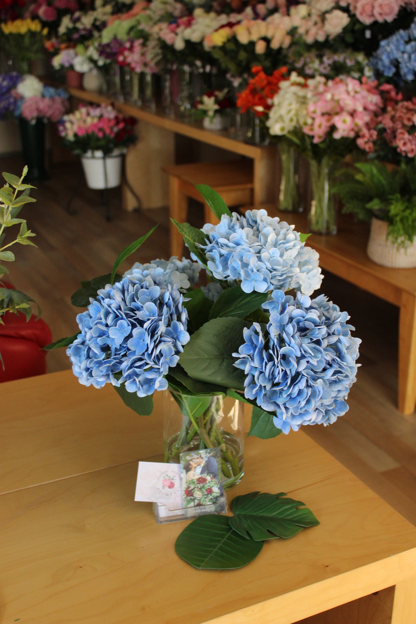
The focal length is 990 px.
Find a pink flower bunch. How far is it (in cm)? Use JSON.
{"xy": [95, 123], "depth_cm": 447.1}
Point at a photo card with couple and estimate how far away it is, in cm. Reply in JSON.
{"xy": [203, 480], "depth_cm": 140.9}
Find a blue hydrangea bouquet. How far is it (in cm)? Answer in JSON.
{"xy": [220, 329], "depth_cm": 130.0}
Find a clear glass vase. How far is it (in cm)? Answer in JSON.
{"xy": [204, 431], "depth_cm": 144.3}
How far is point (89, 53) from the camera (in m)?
4.88
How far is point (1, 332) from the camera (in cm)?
205.6
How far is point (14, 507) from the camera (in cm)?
146.2
